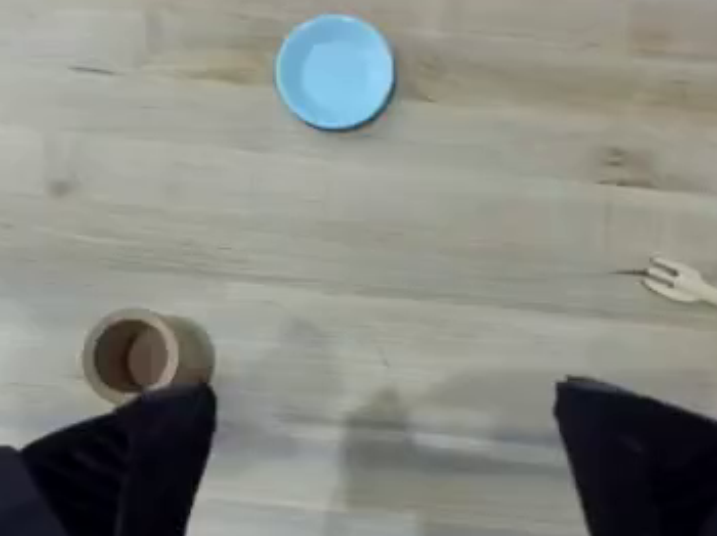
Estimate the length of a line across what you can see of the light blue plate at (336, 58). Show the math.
Real span: about 8.0 cm
Edges: (275, 72), (394, 72)
Span in the image = 394 - 275 = 119 px
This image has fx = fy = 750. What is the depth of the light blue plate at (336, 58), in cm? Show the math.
Depth = focal length * real span / span in the image = 750 * 8.0 / 119 = 50.4 cm
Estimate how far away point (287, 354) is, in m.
0.501
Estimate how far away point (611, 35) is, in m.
0.515
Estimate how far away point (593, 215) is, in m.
0.506
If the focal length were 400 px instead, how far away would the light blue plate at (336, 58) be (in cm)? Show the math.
Depth = focal length * real span / span in the image = 400 * 8.0 / 119 = 26.9 cm
